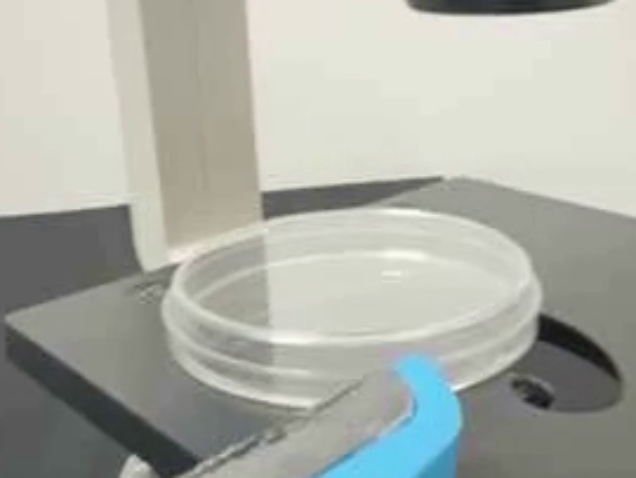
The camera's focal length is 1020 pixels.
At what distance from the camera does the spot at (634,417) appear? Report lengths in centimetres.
About 20.2 cm from the camera.
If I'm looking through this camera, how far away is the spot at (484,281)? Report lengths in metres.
Its depth is about 0.244 m.
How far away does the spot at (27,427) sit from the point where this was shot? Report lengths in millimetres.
The spot at (27,427) sits about 585 mm away.
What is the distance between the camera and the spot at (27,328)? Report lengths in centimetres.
Its depth is about 26.2 cm.
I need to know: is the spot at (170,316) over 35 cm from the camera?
no
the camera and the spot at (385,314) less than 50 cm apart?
yes
